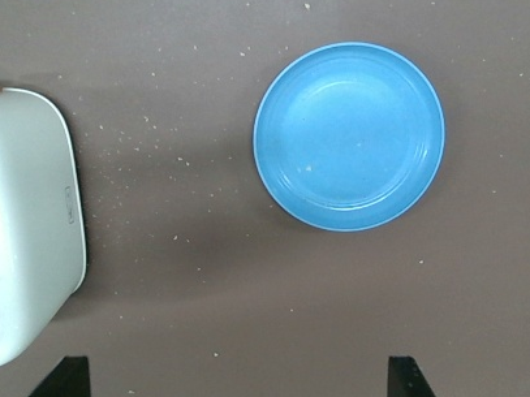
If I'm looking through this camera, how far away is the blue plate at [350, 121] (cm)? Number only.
53.4
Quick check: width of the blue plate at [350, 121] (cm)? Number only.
19.8
